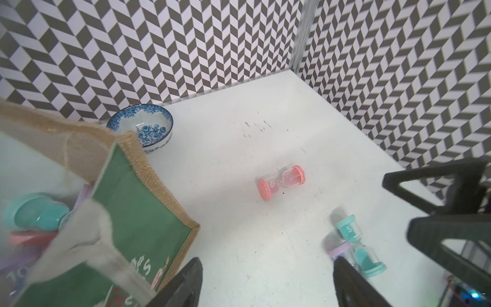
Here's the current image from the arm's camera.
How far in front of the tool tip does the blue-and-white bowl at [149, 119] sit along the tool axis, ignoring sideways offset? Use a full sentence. The forward offset of the blue-and-white bowl at [149, 119] from the gripper's fingertips along the gripper's pointing direction is 14.1 inches.
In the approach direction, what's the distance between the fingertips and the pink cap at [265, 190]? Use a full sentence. The pink cap at [265, 190] lies ahead of the gripper tips, along the gripper axis, by 9.2 inches.
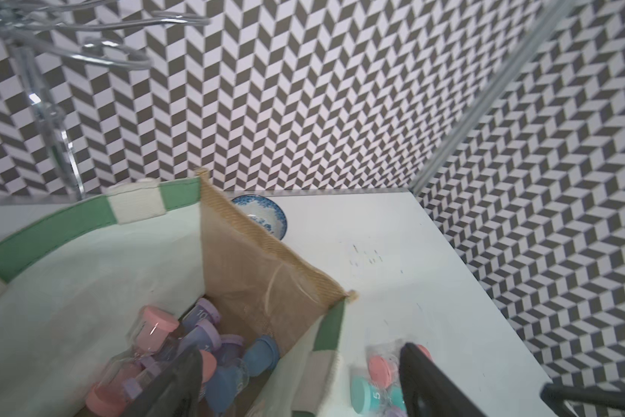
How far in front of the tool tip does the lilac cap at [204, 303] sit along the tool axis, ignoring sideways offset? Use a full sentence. The forward offset of the lilac cap at [204, 303] from the gripper's fingertips along the gripper's pointing direction is 7.9 inches.
